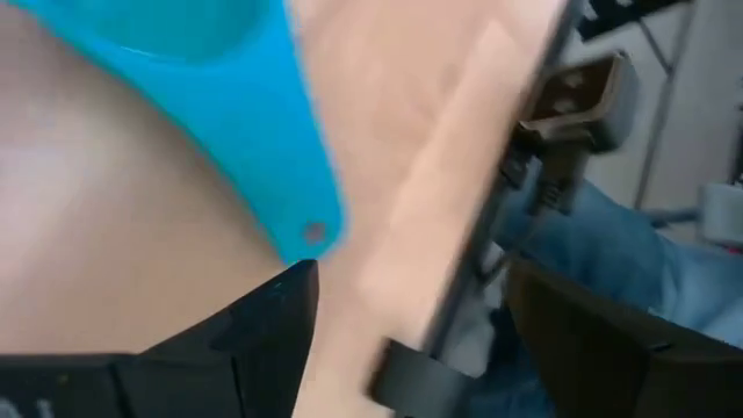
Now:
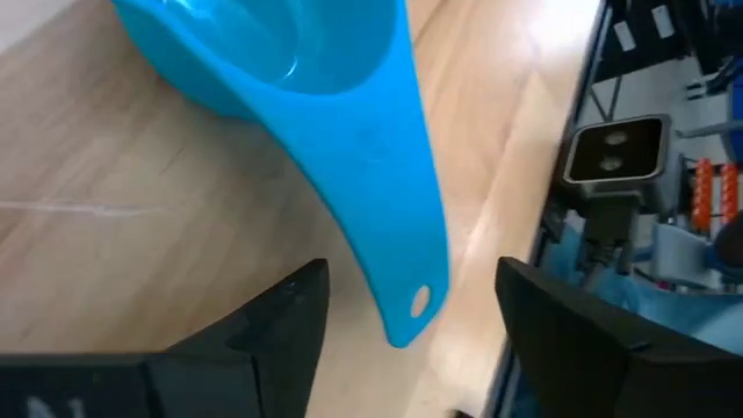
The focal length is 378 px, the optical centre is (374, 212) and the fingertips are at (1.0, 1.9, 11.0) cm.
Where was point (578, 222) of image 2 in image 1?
[534, 166]
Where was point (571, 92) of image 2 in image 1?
[542, 37]
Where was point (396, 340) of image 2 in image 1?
[288, 255]
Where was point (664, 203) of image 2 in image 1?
[615, 140]
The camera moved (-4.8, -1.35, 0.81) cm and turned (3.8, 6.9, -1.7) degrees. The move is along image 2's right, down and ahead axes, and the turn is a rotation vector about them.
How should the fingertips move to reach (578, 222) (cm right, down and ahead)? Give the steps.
In image 1: (534, 166)
Lens distortion: small
With the camera's turn undone = (534, 166) rotated by (-3.8, -6.9, 1.7) degrees = (483, 197)
Shift in x = 483 - 578 = -95 px
Pixels from centre = 483 - 374 = 109 px
Depth = (focal length * move right - pixels from centre * move ahead) / shift = (378 * (-4.8) - 109 * 0.81) / (-95) = (-1814.4 - 88.29) / (-95) = -1902.69 / (-95) = 20.0 cm
Right of the camera = (x - centre x) * depth / focal length = (578 - 374) * 20.0 / 378 = 10.8 cm
Down from the camera = (y - centre y) * depth / focal length = (222 - 212) * 20.0 / 378 = 0.5 cm
From the fingertips = (right, down, depth) - fingertips = (10.8, 0.5, 20.0) - (1.0, 1.9, 11.0) = (9.8, -1.4, 9.0) cm
Between the fingers? no
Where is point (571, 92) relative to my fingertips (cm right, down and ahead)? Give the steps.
In image 1: (542, 37)
Lens distortion: small
With the camera's turn undone = (542, 37) rotated by (-3.8, -6.9, 1.7) degrees = (491, 77)
Shift in x = 491 - 571 = -80 px
Pixels from centre = 491 - 374 = 117 px
Depth = (focal length * move right - pixels from centre * move ahead) / shift = (378 * (-4.8) - 117 * 0.81) / (-80) = (-1814.4 - 94.77) / (-80) = -1909.17 / (-80) = 23.9 cm
Right of the camera ~ 12.7 cm
Down from the camera ~ -7.7 cm
From the fingertips = (right, down, depth) - fingertips = (12.7, -7.7, 23.9) - (1.0, 1.9, 11.0) = (11.7, -9.6, 12.9) cm
Between the fingers? no
